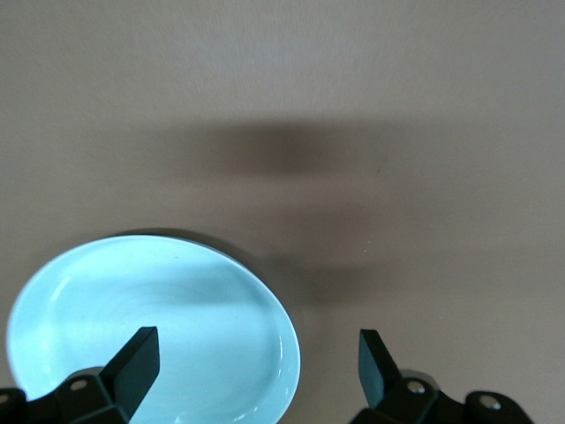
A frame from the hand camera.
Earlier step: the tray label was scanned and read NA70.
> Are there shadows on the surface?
Yes, there are.
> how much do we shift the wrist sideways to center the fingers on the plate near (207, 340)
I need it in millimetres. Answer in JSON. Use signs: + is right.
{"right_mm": -41}
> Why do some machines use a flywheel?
A flywheel stores rotational energy and helps keep the machine's speed steady.
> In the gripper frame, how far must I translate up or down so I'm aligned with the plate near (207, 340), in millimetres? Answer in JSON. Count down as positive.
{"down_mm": 35}
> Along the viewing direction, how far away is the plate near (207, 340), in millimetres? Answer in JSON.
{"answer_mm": 232}
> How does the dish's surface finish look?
Smooth and glossy
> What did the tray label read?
NA70
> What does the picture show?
A shiny, round pale blue dish sits on a plain greyish-brown surface, with two black gripper fingers at the bottom edge.
